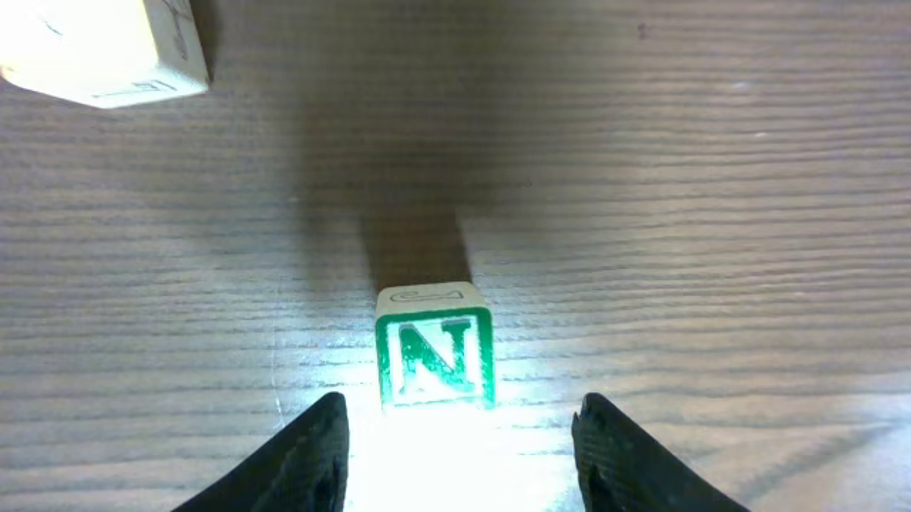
To get the tool pointing straight at the pale block seen at <108, 57>, which way do I go and by how much (centimetres)?
=> left 7.3 / up 6.7
